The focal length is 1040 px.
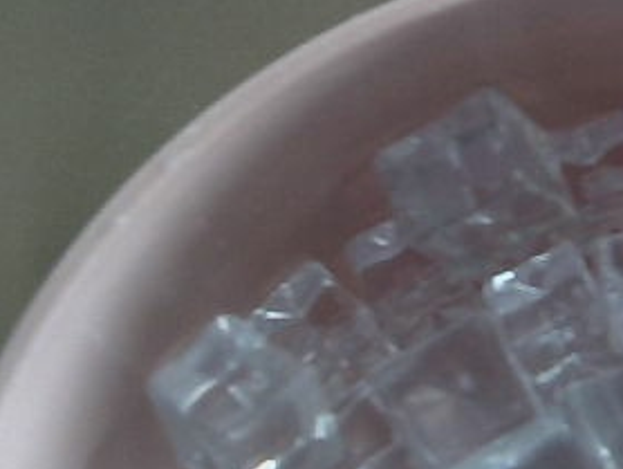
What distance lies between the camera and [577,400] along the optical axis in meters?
0.166

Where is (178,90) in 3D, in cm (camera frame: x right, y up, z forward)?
(-3.1, 3.4, 24.6)

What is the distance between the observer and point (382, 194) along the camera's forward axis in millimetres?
177

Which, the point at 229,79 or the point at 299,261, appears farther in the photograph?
the point at 229,79

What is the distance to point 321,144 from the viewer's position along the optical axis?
0.159 m

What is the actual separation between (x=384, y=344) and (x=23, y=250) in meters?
0.108

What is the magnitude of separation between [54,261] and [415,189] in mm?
112

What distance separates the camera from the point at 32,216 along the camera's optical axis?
0.824 feet

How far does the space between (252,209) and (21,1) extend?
0.120m

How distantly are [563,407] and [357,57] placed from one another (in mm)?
70

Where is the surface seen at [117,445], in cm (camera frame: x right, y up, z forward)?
(-3.0, -3.3, 17.0)

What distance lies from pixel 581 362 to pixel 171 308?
67 millimetres

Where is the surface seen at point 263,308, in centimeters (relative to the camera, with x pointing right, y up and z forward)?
(-0.8, -1.3, 18.4)

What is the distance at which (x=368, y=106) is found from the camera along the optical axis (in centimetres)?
15.5

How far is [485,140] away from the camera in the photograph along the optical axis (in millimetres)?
166

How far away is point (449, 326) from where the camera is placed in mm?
174

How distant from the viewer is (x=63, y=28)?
0.823ft

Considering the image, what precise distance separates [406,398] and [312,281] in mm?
26

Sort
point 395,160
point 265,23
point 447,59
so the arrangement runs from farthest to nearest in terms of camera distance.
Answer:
1. point 265,23
2. point 395,160
3. point 447,59

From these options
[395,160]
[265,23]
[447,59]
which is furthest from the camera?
[265,23]

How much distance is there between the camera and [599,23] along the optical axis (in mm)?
145

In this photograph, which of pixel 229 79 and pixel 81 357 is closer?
pixel 81 357

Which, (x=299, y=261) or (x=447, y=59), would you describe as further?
(x=299, y=261)
